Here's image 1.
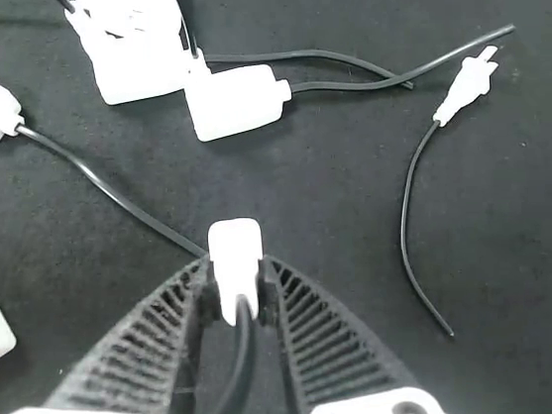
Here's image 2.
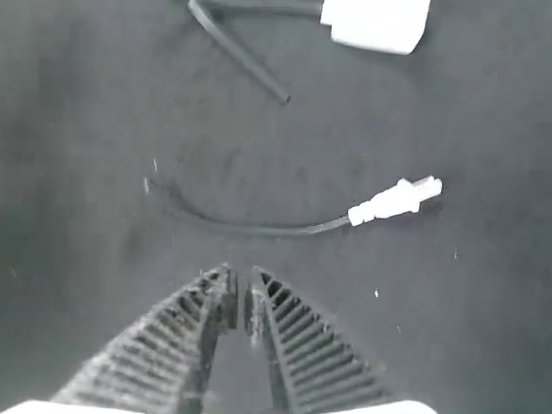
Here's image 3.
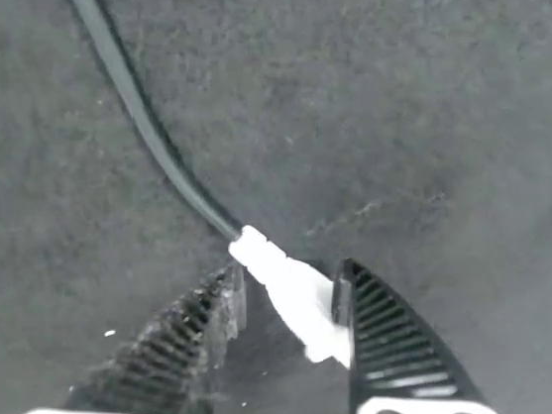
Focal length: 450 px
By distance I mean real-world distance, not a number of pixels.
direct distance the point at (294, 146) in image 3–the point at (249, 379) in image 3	3 inches
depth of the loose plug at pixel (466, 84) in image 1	10 inches
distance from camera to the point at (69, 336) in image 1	8 inches
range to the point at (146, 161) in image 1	10 inches
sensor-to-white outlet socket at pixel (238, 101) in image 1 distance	9 inches
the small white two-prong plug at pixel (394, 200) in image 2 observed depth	11 inches
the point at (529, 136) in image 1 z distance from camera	10 inches
